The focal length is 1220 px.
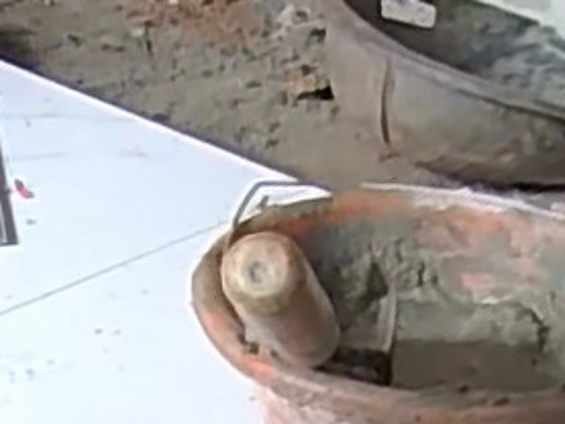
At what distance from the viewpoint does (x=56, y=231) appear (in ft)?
3.84

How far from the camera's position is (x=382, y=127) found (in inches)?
52.60

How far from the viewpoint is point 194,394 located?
90.3 centimetres

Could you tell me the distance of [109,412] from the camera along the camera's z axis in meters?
0.88

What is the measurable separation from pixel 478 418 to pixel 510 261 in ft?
0.78

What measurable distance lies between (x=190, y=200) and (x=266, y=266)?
72.0cm

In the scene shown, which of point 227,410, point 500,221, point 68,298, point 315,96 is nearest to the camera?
point 500,221

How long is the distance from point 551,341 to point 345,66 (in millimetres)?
637

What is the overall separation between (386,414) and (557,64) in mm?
1175

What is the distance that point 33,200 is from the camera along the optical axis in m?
1.22

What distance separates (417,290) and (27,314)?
0.35m

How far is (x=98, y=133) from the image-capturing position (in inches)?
56.17

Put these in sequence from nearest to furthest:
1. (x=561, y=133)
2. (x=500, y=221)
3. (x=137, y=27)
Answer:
(x=500, y=221) → (x=561, y=133) → (x=137, y=27)

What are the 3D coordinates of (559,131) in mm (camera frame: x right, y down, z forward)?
(278, -81, 1235)

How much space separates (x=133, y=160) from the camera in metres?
1.35

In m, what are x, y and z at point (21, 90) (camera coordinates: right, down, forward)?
(-0.356, -0.166, 1.647)

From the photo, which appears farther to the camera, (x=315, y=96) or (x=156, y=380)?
(x=315, y=96)

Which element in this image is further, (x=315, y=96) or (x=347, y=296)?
(x=315, y=96)

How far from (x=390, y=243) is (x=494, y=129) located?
457 mm

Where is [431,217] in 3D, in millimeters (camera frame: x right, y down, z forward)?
(99, 3, 819)

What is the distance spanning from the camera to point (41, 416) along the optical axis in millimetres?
882

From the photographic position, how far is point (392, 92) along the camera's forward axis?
50.63 inches

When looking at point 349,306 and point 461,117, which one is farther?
point 461,117
